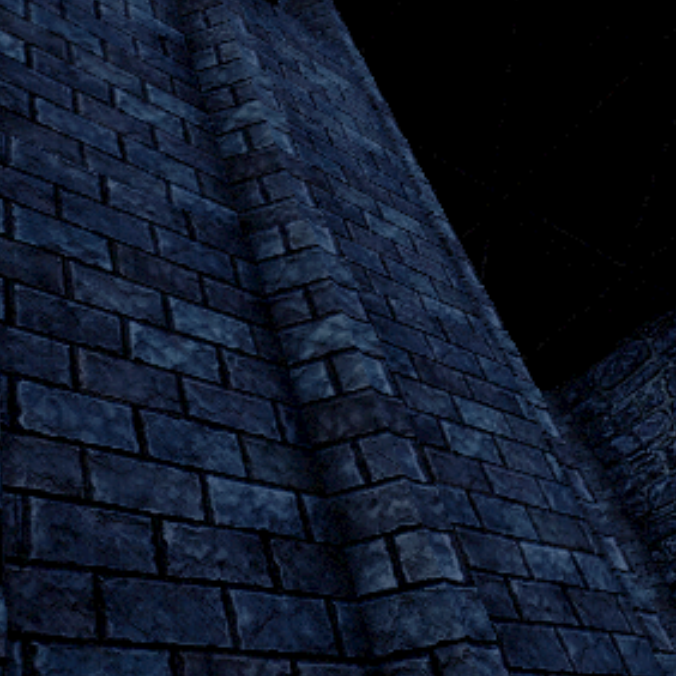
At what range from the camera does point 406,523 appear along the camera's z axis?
7.92 ft

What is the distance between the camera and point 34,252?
2.35m

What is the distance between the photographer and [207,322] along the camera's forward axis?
107 inches

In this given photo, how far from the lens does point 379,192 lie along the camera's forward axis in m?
4.76

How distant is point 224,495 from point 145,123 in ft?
6.32

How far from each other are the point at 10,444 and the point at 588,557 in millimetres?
2584

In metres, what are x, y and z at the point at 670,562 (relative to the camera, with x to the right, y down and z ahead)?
(4.82, 3.39, 11.93)

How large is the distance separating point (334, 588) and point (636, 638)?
165 cm

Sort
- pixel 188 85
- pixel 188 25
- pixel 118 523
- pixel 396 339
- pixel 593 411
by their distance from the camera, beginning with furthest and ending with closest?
pixel 593 411
pixel 188 25
pixel 188 85
pixel 396 339
pixel 118 523

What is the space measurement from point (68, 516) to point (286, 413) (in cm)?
103

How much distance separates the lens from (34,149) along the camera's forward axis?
273 cm

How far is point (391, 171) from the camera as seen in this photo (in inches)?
203

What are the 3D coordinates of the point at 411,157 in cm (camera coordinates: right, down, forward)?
(44, -116, 555)

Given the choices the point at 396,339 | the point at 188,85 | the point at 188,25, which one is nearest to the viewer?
the point at 396,339

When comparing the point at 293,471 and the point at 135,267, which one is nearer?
the point at 293,471

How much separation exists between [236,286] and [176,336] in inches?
20.4

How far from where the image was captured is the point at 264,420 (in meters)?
2.56

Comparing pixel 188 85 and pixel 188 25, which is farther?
pixel 188 25

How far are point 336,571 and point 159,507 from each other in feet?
2.04

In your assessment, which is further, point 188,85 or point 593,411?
point 593,411

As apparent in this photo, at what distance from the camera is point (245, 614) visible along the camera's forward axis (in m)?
1.93

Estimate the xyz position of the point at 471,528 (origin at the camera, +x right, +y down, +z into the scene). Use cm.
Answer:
(49, 73, 296)

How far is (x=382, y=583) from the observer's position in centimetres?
229
